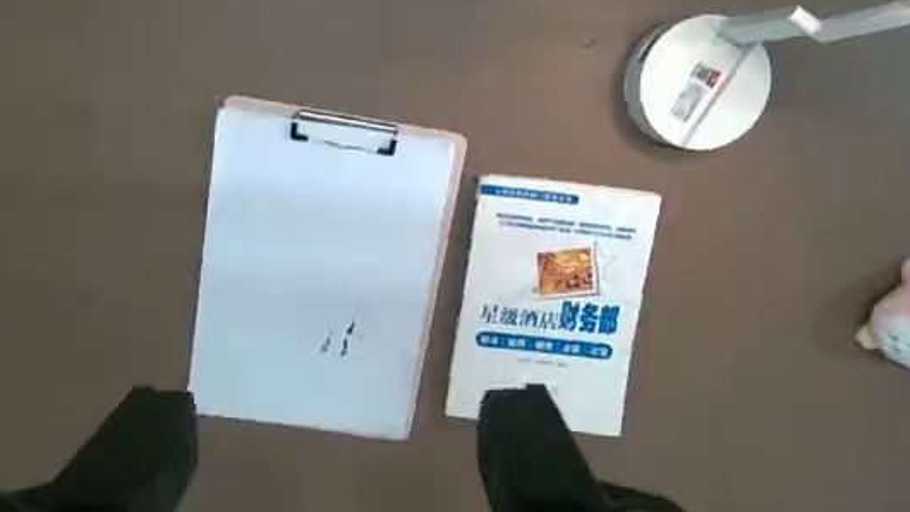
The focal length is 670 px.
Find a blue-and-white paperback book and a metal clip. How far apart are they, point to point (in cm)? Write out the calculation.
Blue-and-white paperback book: at (555, 304), depth ≈ 62.8 cm
Metal clip: at (344, 124), depth ≈ 59.8 cm
Offset across the image ≈ 25.9 cm
Depth offset = 62.8 - 59.8 = 3.0 cm
Straight-line distance = √(offset across the image² + depth offset²) = √(25.9² + 3.0²) = 26.1 cm
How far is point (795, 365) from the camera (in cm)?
66.3
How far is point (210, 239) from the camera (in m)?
0.616
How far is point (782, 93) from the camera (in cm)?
61.3
